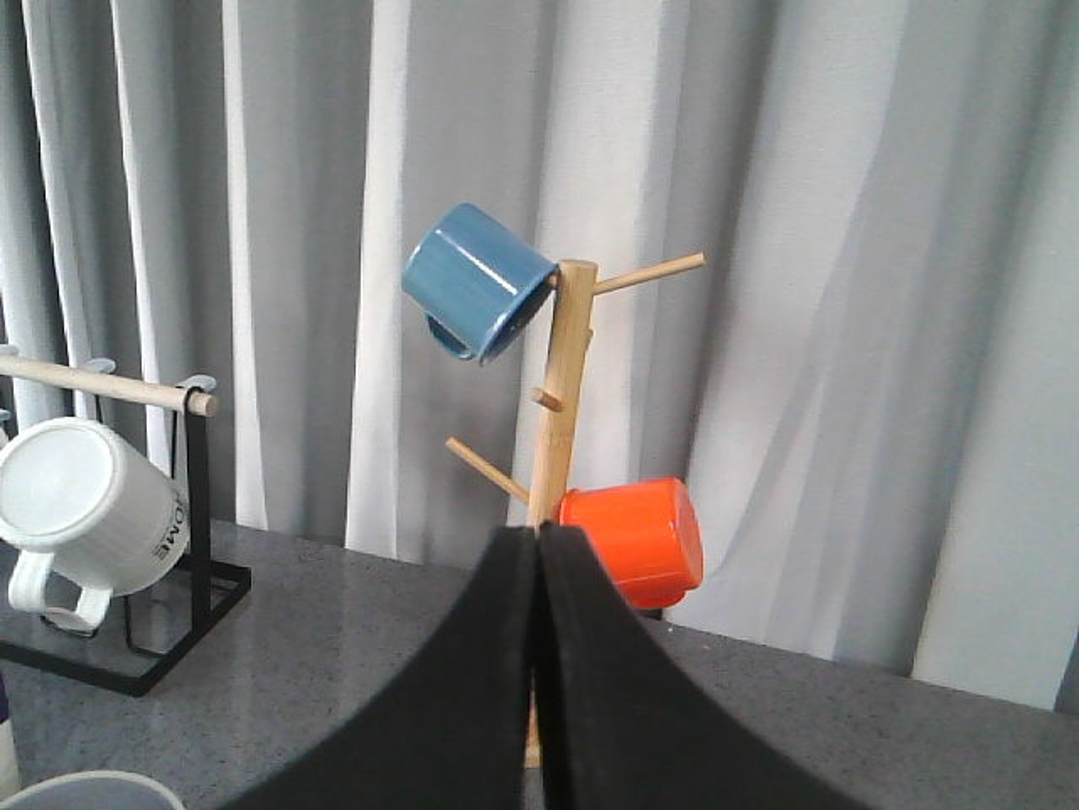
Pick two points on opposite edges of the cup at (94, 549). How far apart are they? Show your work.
Real size ≈ 12.3 cm
Endpoints: (94, 422), (94, 628)
Apparent size = 628 - 422 = 206 px
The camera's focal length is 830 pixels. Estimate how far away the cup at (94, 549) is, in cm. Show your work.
Depth = focal length * real size / apparent size = 830 * 12.3 / 206 = 49.6 cm
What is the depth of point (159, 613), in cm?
57.9
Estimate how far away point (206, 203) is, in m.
0.667
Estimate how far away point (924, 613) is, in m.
0.610
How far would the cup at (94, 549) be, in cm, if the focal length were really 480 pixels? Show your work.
Depth = focal length * real size / apparent size = 480 * 12.3 / 206 = 28.7 cm
